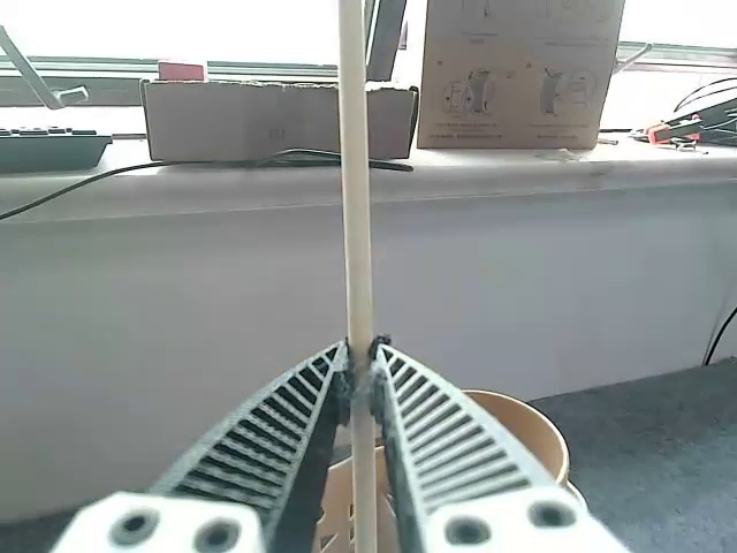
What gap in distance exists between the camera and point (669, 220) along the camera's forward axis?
554 mm

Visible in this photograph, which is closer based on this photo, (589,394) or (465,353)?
(465,353)

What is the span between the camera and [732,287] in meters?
0.629

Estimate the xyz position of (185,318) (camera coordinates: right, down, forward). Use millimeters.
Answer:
(-142, 33, 405)

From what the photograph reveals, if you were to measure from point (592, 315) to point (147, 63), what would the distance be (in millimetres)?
630

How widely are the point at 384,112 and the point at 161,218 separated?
0.574 ft

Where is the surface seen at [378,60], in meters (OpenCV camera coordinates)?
(0.013, -0.290, 0.703)

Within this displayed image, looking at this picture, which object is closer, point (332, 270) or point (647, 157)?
point (332, 270)

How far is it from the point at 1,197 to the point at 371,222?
25.3 cm

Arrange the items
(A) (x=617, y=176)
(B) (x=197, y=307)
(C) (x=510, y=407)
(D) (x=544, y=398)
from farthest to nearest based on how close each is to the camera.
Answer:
(D) (x=544, y=398) > (A) (x=617, y=176) > (B) (x=197, y=307) > (C) (x=510, y=407)

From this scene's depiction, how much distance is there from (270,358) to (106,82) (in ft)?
1.461

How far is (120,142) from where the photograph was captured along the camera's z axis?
1.496 feet

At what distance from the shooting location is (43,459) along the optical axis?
15.88 inches

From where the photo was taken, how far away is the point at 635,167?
469 millimetres

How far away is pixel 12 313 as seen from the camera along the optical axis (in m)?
0.362

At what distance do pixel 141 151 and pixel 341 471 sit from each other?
293 mm

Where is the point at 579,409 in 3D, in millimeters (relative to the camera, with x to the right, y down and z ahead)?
(228, 144, 562)

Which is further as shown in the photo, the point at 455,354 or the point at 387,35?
the point at 387,35

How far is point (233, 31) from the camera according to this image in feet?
2.320

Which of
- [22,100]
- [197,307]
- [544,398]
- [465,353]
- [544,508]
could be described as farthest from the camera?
[22,100]

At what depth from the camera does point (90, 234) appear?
14.21 inches

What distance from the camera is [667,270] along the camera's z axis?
0.578 metres

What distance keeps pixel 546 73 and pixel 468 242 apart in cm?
16.5
